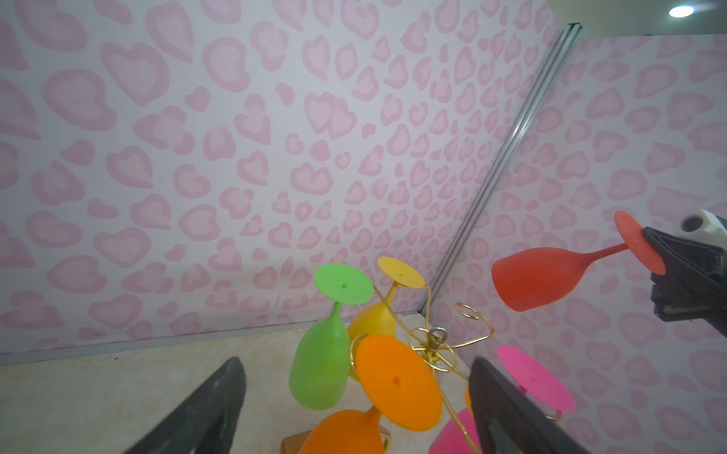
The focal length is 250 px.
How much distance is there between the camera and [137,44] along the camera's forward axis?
13.71 inches

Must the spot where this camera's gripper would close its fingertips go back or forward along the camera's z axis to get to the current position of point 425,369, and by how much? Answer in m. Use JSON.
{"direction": "forward", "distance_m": 0.127}

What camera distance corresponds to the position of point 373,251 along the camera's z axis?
2.463 feet

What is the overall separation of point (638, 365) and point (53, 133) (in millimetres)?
1145

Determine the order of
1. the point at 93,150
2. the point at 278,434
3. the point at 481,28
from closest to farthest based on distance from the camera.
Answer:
1. the point at 93,150
2. the point at 278,434
3. the point at 481,28

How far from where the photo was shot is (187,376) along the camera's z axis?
475 mm

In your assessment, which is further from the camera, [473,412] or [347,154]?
[347,154]

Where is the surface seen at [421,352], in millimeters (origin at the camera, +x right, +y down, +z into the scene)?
(79, 137, 297)

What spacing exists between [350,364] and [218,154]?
39.2cm

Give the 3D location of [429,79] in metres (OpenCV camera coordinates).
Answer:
(0.180, -0.328, 0.602)

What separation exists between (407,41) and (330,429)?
636mm

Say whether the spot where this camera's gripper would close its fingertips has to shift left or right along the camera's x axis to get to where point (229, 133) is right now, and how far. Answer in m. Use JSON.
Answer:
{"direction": "left", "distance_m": 0.218}

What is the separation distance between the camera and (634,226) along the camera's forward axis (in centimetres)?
31.7

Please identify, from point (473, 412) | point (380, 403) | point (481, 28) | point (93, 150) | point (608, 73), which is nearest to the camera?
point (473, 412)

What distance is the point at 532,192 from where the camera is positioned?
2.519 ft

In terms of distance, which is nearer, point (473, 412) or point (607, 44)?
point (473, 412)

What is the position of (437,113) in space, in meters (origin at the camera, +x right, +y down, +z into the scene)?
(0.213, -0.272, 0.651)

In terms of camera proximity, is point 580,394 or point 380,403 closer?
point 380,403

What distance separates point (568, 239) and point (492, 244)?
0.652 feet

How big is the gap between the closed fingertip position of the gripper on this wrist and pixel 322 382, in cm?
26.9

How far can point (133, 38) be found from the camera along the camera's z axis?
0.344m

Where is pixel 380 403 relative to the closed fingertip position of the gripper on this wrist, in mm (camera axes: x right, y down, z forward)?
(19, 63, 81)

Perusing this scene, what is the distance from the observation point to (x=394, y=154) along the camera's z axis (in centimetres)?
64.3

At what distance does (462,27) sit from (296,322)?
2.655 feet

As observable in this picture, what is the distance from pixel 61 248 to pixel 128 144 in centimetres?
18.9

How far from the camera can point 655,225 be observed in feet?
1.877

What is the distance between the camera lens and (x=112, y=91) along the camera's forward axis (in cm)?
35.5
